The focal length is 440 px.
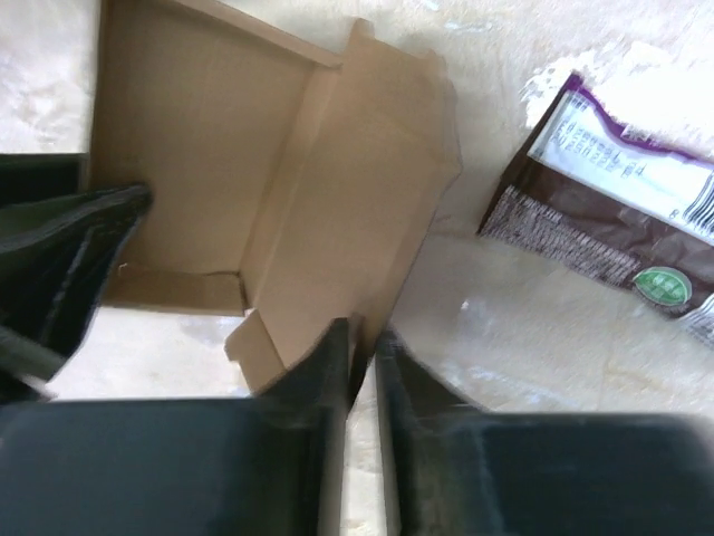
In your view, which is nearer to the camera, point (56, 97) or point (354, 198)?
point (354, 198)

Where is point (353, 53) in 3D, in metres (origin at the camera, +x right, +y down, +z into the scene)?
(-0.005, -0.085, 0.167)

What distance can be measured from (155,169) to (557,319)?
7.04 inches

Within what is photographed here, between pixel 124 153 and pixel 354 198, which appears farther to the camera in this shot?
pixel 124 153

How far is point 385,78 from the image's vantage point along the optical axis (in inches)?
5.75

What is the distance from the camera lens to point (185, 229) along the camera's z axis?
0.689 ft

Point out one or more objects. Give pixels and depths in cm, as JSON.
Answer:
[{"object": "brown-and-purple packet", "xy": [608, 223], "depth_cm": 13.6}]

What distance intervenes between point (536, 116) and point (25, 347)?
19.0cm

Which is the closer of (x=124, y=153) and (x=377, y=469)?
(x=124, y=153)

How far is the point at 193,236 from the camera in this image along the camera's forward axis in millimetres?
213

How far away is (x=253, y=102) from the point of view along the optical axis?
0.609ft

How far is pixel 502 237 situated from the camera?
0.520 feet

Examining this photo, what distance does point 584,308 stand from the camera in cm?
16.7

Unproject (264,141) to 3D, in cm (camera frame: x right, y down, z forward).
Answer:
(-4.5, -6.0, 19.7)

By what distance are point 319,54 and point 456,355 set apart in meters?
0.140

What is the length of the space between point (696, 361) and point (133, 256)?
9.37 inches

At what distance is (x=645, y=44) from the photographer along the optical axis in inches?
5.49

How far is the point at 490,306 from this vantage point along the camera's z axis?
183mm
